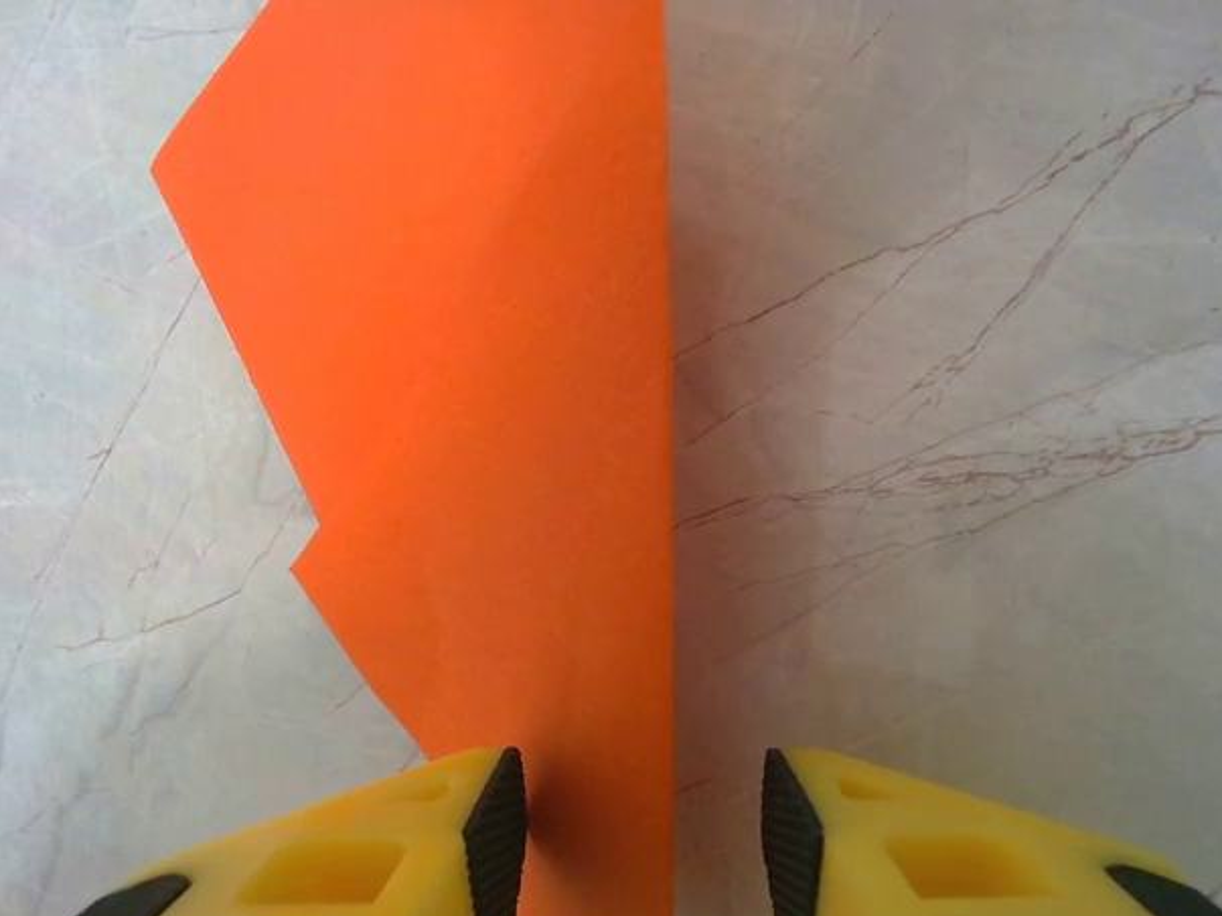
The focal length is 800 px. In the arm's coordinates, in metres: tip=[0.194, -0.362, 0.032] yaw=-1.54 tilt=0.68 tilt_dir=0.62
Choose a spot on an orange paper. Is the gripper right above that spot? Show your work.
Orange paper: pixel (414, 191)
Spot straight below the gripper: (687, 761)
Offset right in the image ≈ -0.046 m
Offset up in the image ≈ 0.089 m
Image right, in the arm's axes = (cos(yaw), sin(yaw)) = (cos(-1.54), sin(-1.54)) = (0.031, -1.000)
Image up, in the arm's axes = (-sin(yaw), cos(yaw)) = (1.000, 0.031)
Move = offset right × image right + offset up × image up = -0.046 × (0.031, -1.000) + 0.089 × (1.000, 0.031) = (0.088, 0.049) m
Target = tip + move = (0.194, -0.362) + (0.088, 0.049) = (0.282, -0.313) m
Length of the move = √(0.088² + 0.049²) = 0.101 m
Lined up (within 0.02 m)? 0.101 ≥ 0.02, so no
